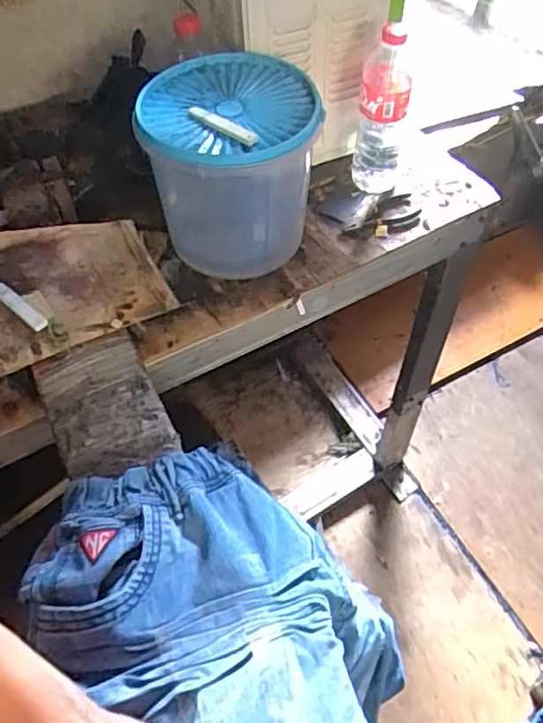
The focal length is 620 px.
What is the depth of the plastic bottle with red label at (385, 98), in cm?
77.2
